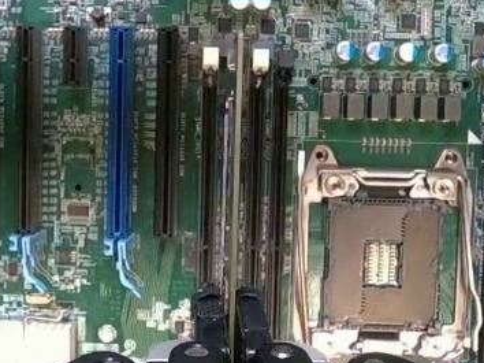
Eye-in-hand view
**Question:** Distance of the green motherboard seen at (77, 178) relative to the empty CPU socket seen at (383, 260)? Round it. Use a full sentence.
**Answer:** The distance separating the empty CPU socket and the green motherboard is roughly 0.14 m.

**Question:** Please work out how wide the empty CPU socket is. Round it. Use a full sentence.
**Answer:** A gripper closing on the empty CPU socket needs an opening of about 0.05 m.

**Question:** Checking: how far is the empty CPU socket from my camera right now? Round it. Use a full sentence.
**Answer:** The empty CPU socket has a depth from the camera of 0.24 m.

